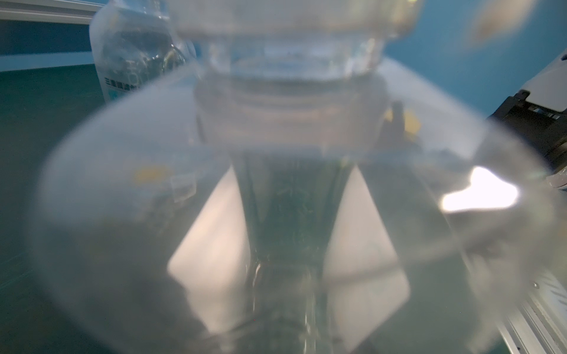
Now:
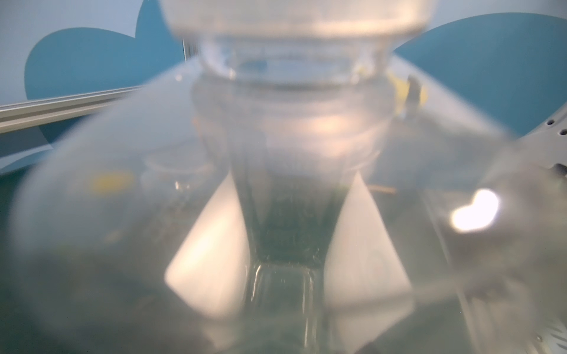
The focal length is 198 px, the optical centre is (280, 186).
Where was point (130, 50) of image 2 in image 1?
out of view
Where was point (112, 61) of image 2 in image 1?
out of view
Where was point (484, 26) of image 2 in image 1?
out of view
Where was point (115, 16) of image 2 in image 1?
out of view
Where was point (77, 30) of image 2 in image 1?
out of view
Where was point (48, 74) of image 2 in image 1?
out of view
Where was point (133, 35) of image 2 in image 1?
out of view
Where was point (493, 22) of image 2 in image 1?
out of view
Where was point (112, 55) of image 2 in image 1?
out of view
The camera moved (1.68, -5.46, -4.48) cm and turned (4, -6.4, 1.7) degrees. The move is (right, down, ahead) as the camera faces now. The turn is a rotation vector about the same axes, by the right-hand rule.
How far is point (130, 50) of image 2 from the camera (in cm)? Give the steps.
In image 1: out of view, so can't triangulate
Depth ~ 45.3 cm
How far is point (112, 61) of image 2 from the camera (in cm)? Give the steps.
In image 1: out of view, so can't triangulate
Depth ~ 43.0 cm
